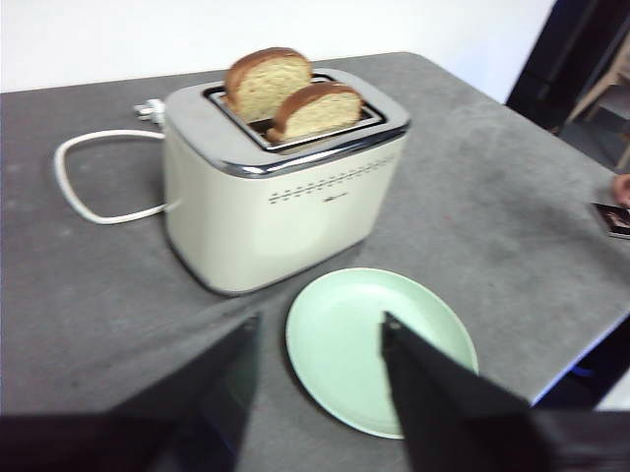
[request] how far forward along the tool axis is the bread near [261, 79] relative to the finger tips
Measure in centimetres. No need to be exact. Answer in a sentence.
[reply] The remaining forward travel before the fingers are even with the bread near [261, 79] is 35 centimetres.
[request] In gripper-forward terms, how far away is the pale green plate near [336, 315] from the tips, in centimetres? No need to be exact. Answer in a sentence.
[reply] The pale green plate near [336, 315] lies ahead of the gripper tips, along the gripper axis, by 32 centimetres.
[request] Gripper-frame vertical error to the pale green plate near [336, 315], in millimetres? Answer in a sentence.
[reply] The TCP, moving up or down in the gripper's own frame to center on the pale green plate near [336, 315], needs to go 183 millimetres down.
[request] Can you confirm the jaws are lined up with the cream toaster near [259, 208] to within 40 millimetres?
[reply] no
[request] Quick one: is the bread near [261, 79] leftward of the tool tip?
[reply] yes
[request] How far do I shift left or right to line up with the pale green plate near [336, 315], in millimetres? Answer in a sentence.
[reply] Centering the tool tip on the pale green plate near [336, 315] calls for a sideways translation of 15 millimetres to the right.
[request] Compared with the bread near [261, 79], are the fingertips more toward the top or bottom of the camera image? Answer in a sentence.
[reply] The fingertips are nearer the bottom of the camera image than the bread near [261, 79].
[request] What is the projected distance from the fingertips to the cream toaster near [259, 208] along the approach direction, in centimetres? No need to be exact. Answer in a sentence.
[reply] Moving straight along its axis, the tool tip reaches the level of the cream toaster near [259, 208] after 27 centimetres.
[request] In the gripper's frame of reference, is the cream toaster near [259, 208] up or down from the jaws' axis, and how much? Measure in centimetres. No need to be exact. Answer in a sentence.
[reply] The TCP, moving up or down in the gripper's own frame to center on the cream toaster near [259, 208], needs to go 4 centimetres down.
